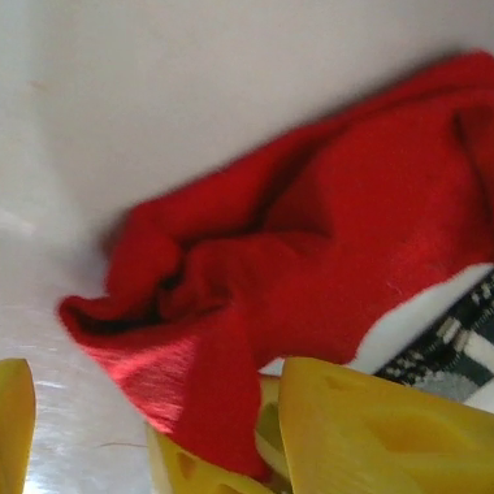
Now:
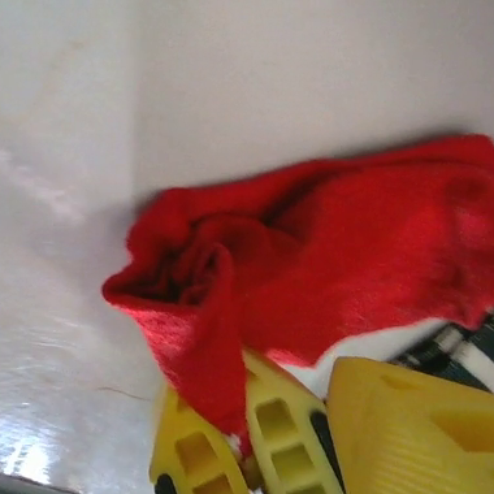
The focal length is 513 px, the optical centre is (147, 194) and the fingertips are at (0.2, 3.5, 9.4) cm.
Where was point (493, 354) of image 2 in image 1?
[491, 336]
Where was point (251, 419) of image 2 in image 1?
[266, 447]
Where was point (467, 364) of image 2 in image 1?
[467, 350]
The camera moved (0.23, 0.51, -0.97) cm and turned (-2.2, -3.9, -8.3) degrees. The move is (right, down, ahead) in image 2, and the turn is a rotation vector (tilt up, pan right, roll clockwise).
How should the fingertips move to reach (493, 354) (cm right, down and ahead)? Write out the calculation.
Same point in image 1: (491, 336)
Lens distortion: small
Without the rotation = (491, 336) rotated by (2.2, 3.9, 8.3) degrees = (515, 374)
Parallax in x = 515 - 493 = 22 px
Pixels from centre = 515 - 147 = 368 px
Depth = (focal length · move right - pixels from centre · move ahead) / parallax = (513 · 0.23 - 368 · (-0.97)) / 22 = (117.99 - (-356.96)) / 22 = 474.95 / 22 = 21.6 cm
Right of the camera ≈ 14.8 cm
Down from the camera ≈ 6.8 cm
From the fingertips = (right, down, depth) - fingertips = (14.8, 6.8, 21.6) - (0.2, 3.5, 9.4) = (14.6, 3.3, 12.2) cm
If I closed now, would that point be between the fingertips? no
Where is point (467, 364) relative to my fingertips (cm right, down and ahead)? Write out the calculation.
Same point in image 1: (467, 350)
Lens distortion: small
Without the rotation = (467, 350) rotated by (2.2, 3.9, 8.3) degrees = (487, 384)
Parallax in x = 487 - 467 = 20 px
Pixels from centre = 487 - 147 = 340 px
Depth = (focal length · move right - pixels from centre · move ahead) / parallax = (513 · 0.23 - 340 · (-0.97)) / 20 = (117.99 - (-329.8)) / 20 = 447.79 / 20 = 22.4 cm
Right of the camera ≈ 14.2 cm
Down from the camera ≈ 7.5 cm
From the fingertips = (right, down, depth) - fingertips = (14.2, 7.5, 22.4) - (0.2, 3.5, 9.4) = (14.0, 4.0, 13.0) cm
If I closed now, would that point be between the fingertips? no
